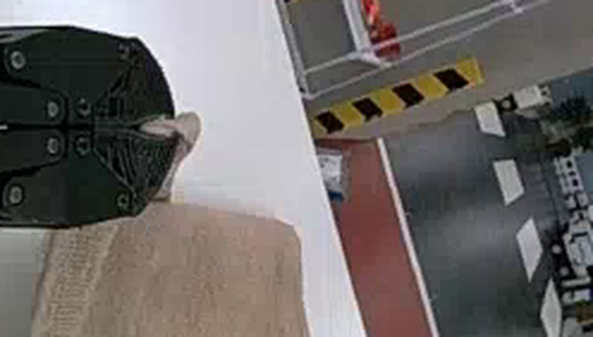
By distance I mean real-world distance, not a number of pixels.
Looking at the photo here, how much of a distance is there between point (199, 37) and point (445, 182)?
3955 millimetres

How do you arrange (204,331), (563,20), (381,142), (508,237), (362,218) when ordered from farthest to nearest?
1. (508,237)
2. (381,142)
3. (362,218)
4. (563,20)
5. (204,331)

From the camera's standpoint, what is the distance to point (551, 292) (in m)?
7.115

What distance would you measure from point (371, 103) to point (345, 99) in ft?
0.389

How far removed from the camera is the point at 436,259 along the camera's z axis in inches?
136.03

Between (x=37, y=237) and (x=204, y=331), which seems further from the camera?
(x=204, y=331)

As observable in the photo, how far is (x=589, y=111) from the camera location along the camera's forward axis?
1224.9 centimetres

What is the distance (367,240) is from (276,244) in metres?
2.227

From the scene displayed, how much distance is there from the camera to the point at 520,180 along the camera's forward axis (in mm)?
7748

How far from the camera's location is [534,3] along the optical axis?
1.735 metres

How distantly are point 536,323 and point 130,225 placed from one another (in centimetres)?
620.0

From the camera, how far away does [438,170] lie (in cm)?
409.8

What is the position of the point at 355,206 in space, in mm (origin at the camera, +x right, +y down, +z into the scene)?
(299, 190, 2613)

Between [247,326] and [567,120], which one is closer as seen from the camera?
[247,326]

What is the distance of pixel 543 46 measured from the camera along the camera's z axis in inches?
70.93

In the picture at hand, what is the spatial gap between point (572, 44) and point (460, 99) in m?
0.596

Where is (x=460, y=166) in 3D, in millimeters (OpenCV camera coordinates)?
(1548, -21, 4780)

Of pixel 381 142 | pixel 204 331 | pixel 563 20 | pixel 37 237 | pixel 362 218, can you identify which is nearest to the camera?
pixel 37 237

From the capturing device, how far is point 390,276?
274.6 cm

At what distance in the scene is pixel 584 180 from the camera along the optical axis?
1249.3 centimetres

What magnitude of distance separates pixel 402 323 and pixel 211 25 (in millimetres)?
2471

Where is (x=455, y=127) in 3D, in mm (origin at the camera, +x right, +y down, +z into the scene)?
(1598, -406, 5060)
